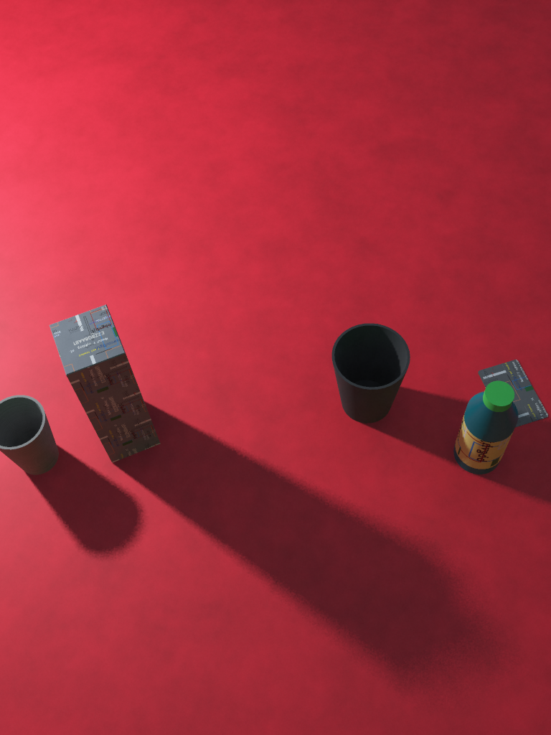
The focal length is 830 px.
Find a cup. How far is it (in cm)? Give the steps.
Pixel: (369, 367)
Edges: (332, 356), (399, 386)
Size in pixels = √((399 - 332)² + (386 - 356)²) = 73 px
True size ≈ 8.4 cm
Distance from the camera = focal length · true size / size in pixels = 830 · 8.4 / 73 = 95.5 cm
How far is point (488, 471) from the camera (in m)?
0.956
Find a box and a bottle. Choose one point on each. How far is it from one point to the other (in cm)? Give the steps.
Box: pixel (105, 382), depth ≈ 84.7 cm
Bottle: pixel (486, 428), depth ≈ 87.1 cm
Difference in the image plane ≈ 40.1 cm
Depth difference = 87.1 - 84.7 = 2.4 cm
Straight-line distance = √(difference in the image plane² + depth difference²) = √(40.1² + 2.4²) = 40.2 cm
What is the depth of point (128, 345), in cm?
107.5
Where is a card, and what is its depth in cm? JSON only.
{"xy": [521, 389], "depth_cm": 101.2}
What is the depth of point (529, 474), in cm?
95.6
